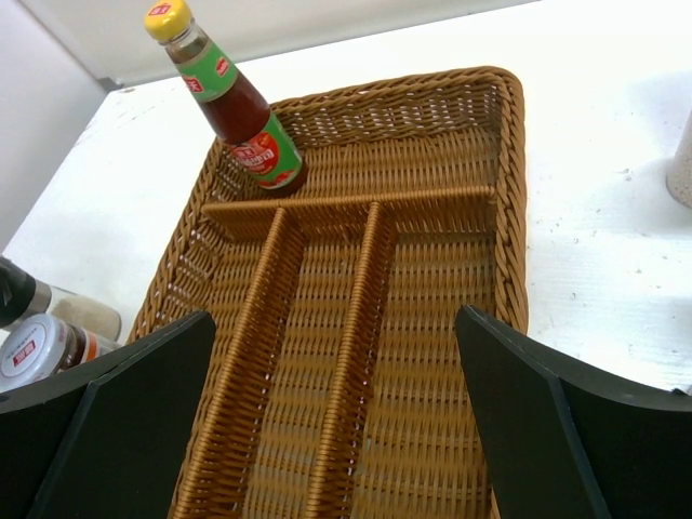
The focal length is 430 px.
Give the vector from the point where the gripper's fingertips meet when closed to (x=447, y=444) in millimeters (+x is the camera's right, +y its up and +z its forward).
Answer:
(68, -95, 118)

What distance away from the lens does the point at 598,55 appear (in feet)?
1.28

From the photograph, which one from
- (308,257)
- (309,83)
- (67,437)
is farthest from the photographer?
(309,83)

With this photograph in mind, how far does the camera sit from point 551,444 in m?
0.08

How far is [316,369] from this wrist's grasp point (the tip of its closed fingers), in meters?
0.19

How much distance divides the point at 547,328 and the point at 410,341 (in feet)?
0.31

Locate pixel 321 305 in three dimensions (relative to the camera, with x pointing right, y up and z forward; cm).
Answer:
(-2.2, -3.5, 35.2)

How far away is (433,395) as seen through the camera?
286 millimetres

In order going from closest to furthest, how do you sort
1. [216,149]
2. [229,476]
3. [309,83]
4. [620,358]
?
1. [620,358]
2. [229,476]
3. [216,149]
4. [309,83]

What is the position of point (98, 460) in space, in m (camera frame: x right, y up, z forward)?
(-0.048, -0.038, 0.081)

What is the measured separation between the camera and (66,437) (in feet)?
0.24

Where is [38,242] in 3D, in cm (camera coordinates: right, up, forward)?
(-42.8, 2.8, 58.1)

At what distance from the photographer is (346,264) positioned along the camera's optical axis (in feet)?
1.19

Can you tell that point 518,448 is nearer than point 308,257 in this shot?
Yes

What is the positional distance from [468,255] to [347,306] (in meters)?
0.10

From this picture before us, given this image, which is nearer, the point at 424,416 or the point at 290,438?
the point at 424,416

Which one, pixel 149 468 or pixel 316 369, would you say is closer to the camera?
pixel 149 468

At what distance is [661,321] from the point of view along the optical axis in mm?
265

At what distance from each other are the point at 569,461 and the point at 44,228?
0.70m

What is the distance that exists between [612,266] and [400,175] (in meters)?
0.19

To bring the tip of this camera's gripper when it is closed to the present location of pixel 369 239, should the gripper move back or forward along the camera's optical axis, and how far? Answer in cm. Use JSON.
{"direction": "forward", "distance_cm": 15.4}

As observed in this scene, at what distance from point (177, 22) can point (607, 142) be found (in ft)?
1.11

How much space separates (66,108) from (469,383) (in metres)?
0.87

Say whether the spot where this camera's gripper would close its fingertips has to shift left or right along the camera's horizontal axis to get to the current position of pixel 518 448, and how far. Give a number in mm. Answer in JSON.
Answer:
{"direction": "right", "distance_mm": 43}

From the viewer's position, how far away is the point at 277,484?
0.962ft

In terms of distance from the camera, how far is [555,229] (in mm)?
321

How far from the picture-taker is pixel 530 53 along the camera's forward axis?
1.383ft
